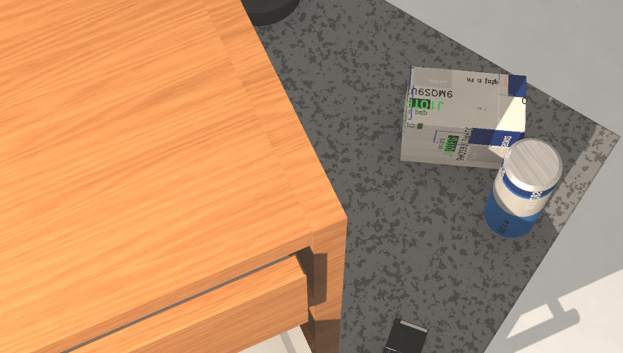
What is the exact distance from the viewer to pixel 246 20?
52.5 cm

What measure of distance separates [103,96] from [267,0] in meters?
0.641

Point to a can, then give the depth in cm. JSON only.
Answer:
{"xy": [522, 187], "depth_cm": 94.1}

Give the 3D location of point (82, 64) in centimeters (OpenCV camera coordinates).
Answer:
(-11.3, -5.5, 51.6)

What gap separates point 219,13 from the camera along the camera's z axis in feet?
1.727

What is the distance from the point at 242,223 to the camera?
48.4 centimetres

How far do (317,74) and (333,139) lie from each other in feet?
0.258

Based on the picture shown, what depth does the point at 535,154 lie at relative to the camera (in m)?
0.950

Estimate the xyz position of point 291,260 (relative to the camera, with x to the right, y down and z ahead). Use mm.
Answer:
(-10, 40, 497)

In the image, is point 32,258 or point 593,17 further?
point 593,17

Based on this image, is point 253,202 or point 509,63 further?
point 509,63

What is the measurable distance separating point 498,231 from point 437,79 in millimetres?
164

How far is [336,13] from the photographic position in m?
1.164

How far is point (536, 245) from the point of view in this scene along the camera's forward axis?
1.058m

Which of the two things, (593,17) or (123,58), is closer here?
(123,58)

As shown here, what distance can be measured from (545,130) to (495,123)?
0.396ft

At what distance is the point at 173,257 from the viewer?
18.81 inches

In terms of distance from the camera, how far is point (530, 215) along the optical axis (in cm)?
100.1
